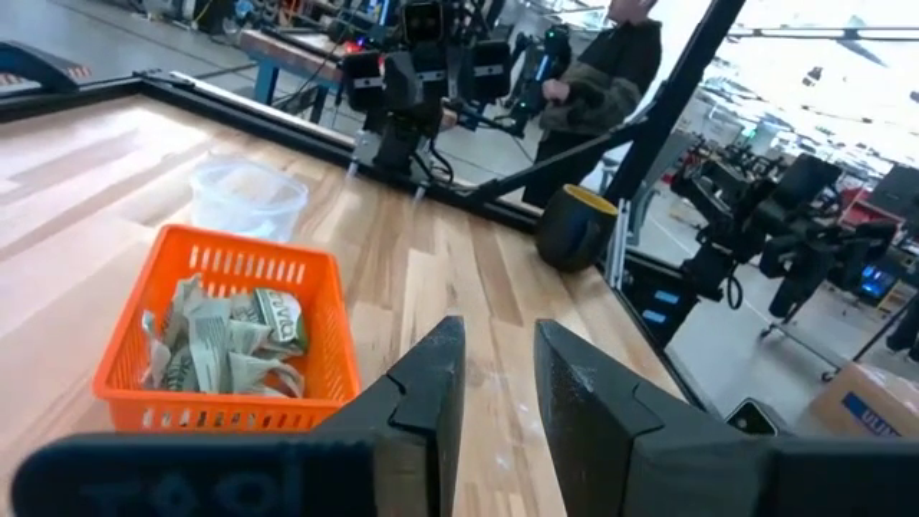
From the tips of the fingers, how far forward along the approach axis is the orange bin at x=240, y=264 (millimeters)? The orange bin at x=240, y=264 is 201 mm ahead.
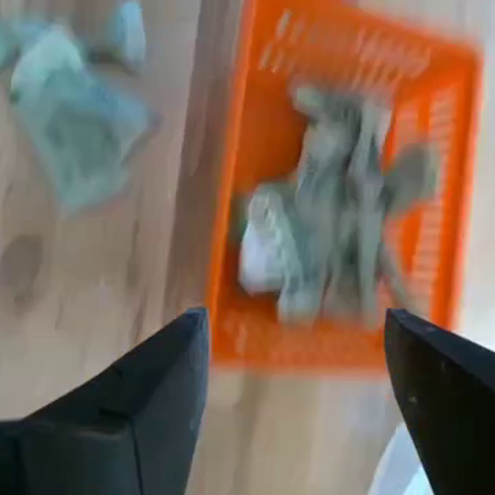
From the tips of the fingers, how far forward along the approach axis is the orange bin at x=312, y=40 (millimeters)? The orange bin at x=312, y=40 is 133 mm ahead.
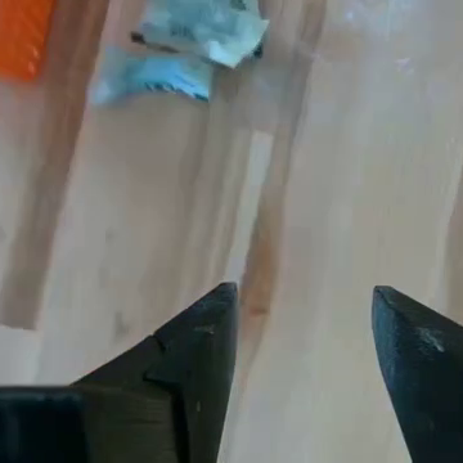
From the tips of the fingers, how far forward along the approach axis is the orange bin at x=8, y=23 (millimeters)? The orange bin at x=8, y=23 is 84 mm ahead.
